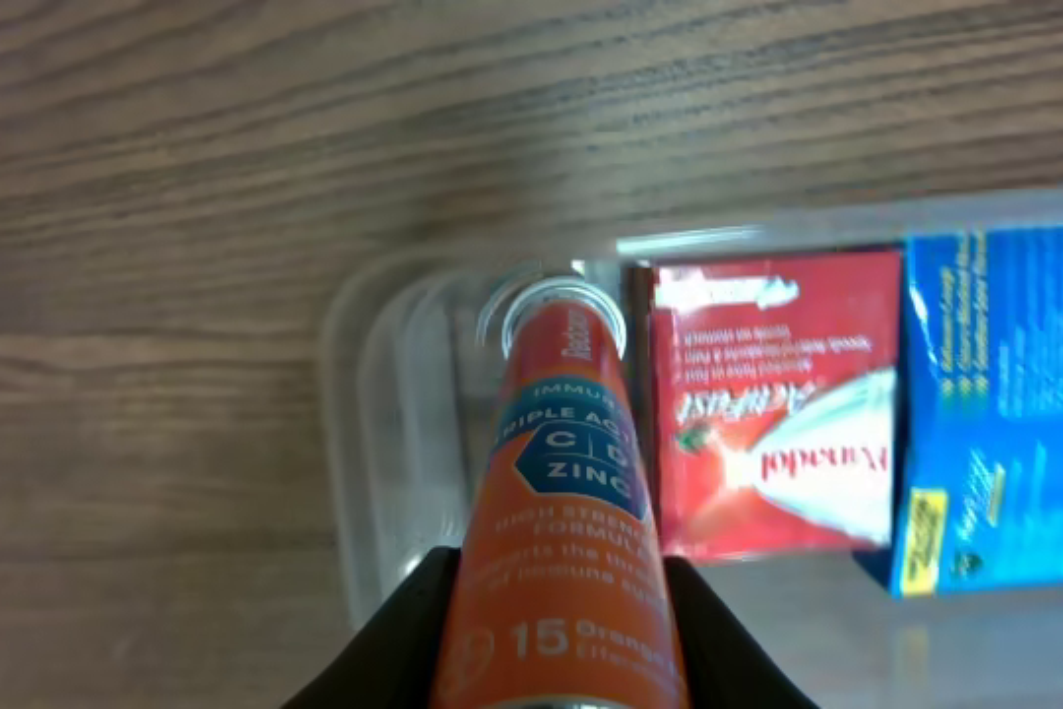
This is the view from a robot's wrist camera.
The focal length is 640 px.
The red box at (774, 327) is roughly 0.070 metres across.
